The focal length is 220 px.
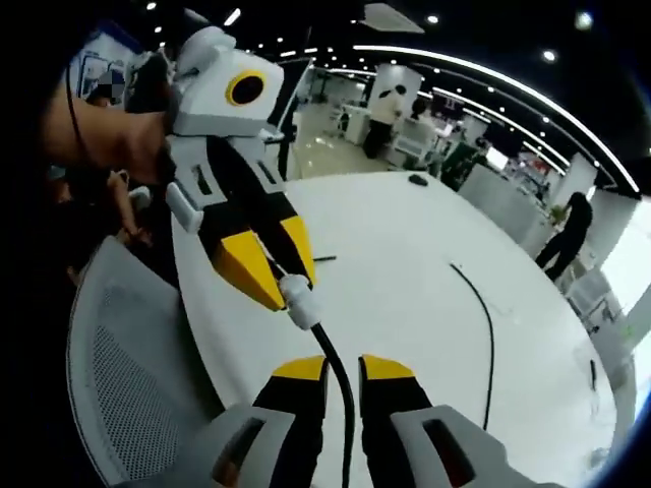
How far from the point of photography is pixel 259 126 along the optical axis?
14.4 cm

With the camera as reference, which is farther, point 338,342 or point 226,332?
point 338,342

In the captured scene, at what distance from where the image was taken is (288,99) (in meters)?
0.454

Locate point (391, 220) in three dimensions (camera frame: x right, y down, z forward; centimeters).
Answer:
(16.3, -9.4, 60.5)

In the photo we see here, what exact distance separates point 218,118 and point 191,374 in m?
0.303

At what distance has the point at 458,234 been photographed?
0.659 meters

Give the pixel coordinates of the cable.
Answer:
[348, 404]

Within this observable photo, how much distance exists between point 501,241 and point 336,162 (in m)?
2.689

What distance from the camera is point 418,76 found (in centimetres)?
386.1

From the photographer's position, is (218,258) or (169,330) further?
(169,330)

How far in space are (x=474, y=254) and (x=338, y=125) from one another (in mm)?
4298

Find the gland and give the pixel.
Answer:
(297, 301)

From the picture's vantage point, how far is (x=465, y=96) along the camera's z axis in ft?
12.524

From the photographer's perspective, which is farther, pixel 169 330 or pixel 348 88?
pixel 348 88

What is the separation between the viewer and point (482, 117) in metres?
3.740

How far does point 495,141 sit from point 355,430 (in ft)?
12.572

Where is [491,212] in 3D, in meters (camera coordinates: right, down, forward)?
(0.824, -0.208, 0.899)

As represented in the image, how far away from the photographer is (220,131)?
12.0 cm

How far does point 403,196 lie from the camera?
75.5cm

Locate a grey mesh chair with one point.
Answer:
(123, 347)
